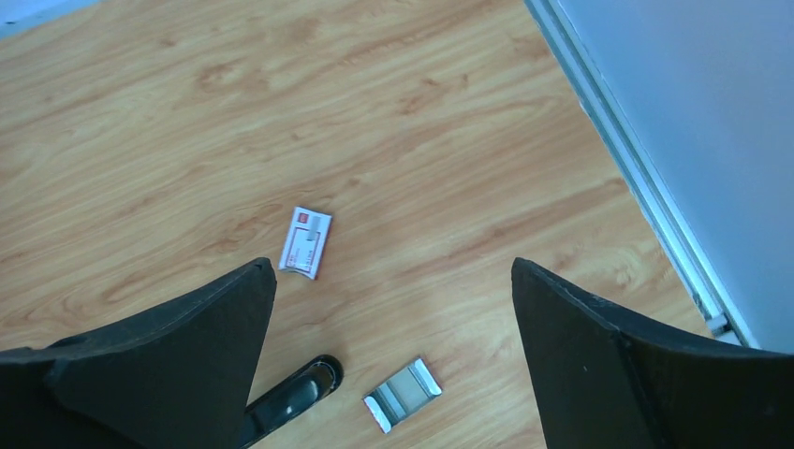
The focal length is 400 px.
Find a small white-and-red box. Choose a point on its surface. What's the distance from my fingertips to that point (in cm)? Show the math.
Where the fingertips would meet: pixel (376, 271), depth ≈ 14.9 cm
Small white-and-red box: pixel (310, 224), depth ≈ 41.1 cm
Ahead = object depth - fingertip depth = 41.1 - 14.9 = 26.2 cm
Right of the fingertips ≈ -7.8 cm
Down from the fingertips ≈ -1.5 cm
Distance = √(ahead² + right² + down²) = √(26.2² + (-7.8)² + (-1.5)²) = 27.4 cm
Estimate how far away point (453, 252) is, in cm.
41.3
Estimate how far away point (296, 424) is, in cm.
38.8
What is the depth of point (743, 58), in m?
0.32
